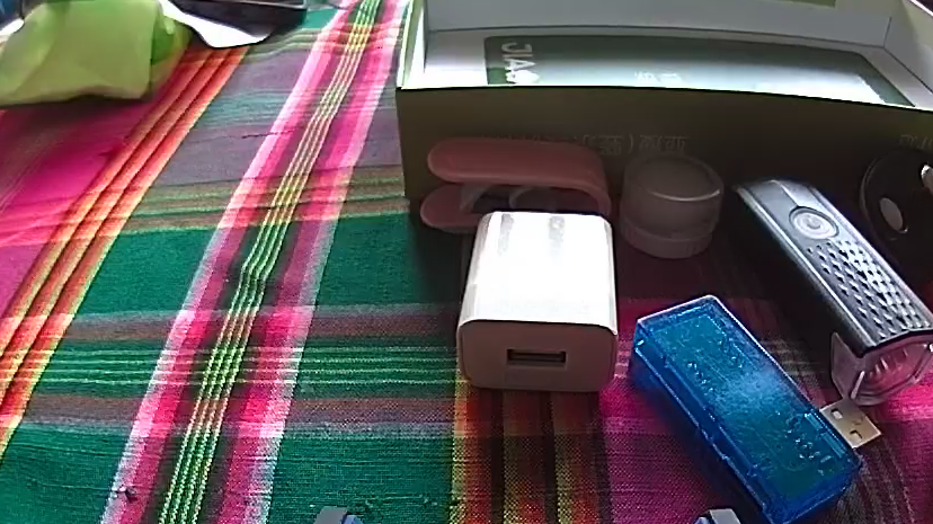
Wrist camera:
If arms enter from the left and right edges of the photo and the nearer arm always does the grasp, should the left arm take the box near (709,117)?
no
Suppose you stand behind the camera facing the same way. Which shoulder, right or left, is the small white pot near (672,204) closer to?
right
